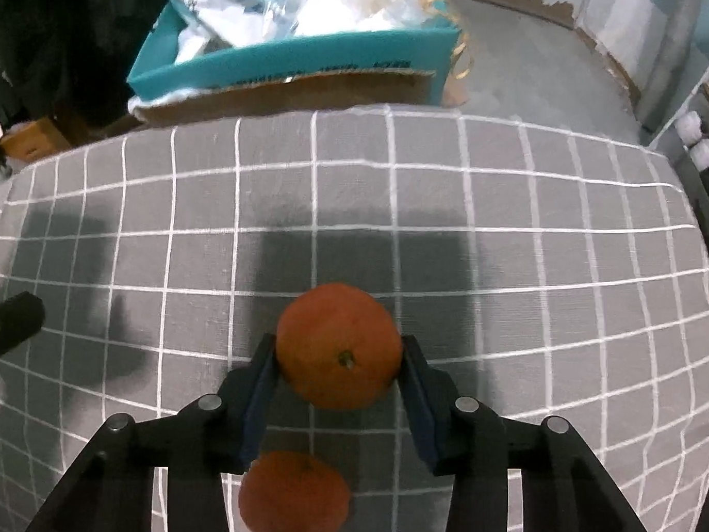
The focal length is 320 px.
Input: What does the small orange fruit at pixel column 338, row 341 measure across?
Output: around 4 cm
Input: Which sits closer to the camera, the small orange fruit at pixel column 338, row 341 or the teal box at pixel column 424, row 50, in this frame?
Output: the small orange fruit
